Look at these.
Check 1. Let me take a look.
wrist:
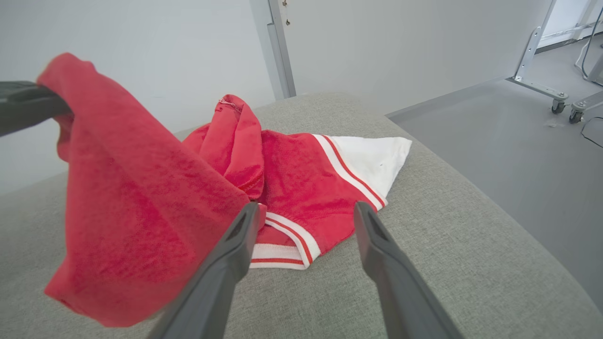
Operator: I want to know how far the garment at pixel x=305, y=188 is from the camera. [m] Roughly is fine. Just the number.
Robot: 0.23
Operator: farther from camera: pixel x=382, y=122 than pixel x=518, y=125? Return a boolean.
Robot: false
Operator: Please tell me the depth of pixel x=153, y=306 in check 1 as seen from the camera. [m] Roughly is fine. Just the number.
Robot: 0.15
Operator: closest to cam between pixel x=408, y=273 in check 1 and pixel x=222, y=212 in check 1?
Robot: pixel x=408, y=273 in check 1
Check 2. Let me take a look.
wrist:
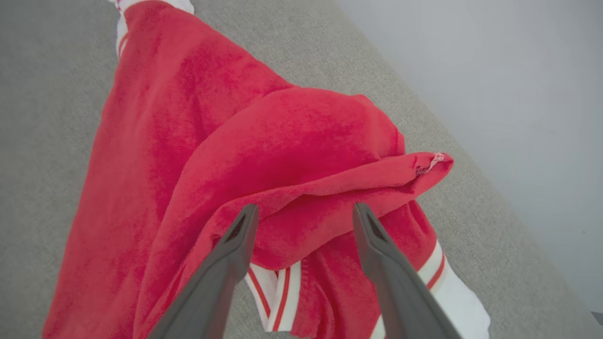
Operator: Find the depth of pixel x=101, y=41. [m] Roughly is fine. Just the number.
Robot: 0.21
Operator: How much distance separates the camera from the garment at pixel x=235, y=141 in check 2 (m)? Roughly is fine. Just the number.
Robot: 0.15
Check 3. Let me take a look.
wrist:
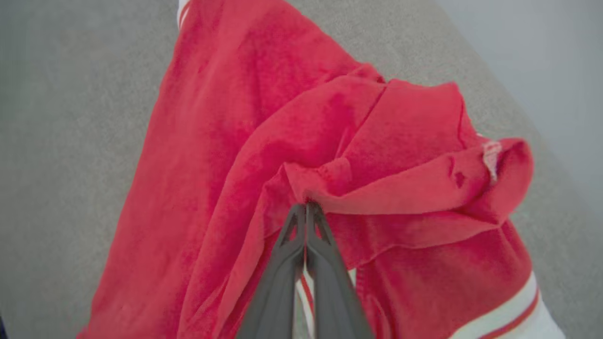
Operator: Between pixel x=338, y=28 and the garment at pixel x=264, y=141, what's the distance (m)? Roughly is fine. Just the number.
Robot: 0.15
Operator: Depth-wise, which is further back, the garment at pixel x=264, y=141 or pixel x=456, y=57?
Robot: pixel x=456, y=57
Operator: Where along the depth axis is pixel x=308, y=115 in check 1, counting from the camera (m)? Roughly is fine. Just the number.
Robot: 0.39
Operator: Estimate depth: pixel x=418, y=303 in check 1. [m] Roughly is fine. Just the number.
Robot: 0.06
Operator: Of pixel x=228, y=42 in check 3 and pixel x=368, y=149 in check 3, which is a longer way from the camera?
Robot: pixel x=228, y=42 in check 3
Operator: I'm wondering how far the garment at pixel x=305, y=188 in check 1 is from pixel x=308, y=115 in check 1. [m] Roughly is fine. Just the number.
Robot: 0.19
